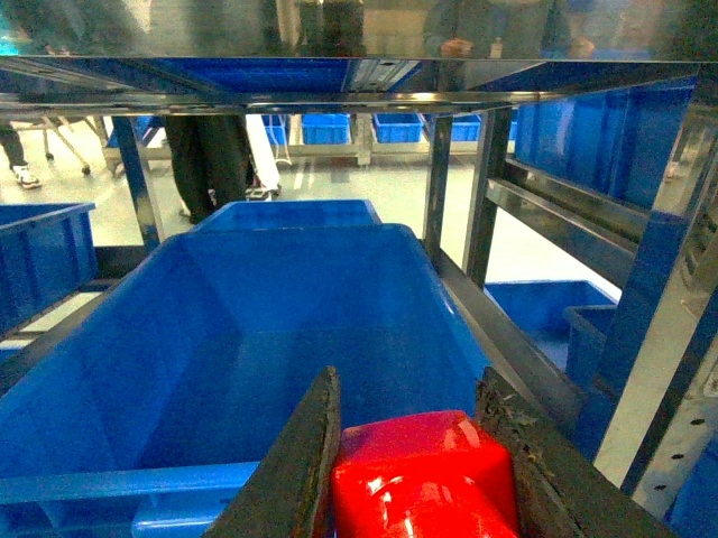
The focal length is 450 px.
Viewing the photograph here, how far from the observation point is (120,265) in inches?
43.39

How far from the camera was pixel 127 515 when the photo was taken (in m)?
0.237

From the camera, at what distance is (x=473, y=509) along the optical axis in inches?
2.68

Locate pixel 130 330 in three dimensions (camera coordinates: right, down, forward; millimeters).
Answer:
(-237, 52, 455)

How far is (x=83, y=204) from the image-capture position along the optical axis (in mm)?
1051

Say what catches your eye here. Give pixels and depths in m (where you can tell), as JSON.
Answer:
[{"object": "red block", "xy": [424, 476], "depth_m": 0.072}, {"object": "shelf", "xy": [336, 98]}, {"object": "dark blue ribbed crate", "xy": [223, 369], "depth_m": 0.607}]

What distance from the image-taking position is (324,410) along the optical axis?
0.078 meters

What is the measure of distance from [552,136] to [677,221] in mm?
608

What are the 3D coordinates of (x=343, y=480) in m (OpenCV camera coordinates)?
(-0.004, 0.035, 0.077)

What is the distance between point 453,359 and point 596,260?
1.111 feet

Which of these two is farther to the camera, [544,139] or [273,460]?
[544,139]

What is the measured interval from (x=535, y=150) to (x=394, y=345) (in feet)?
1.743

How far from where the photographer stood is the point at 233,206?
3.506 ft

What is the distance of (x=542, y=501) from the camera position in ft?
0.224

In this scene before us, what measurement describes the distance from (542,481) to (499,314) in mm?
665

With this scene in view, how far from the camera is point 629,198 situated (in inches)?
23.63

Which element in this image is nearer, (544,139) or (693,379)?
(693,379)

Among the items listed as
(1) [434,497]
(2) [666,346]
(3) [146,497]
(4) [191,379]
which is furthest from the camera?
(4) [191,379]
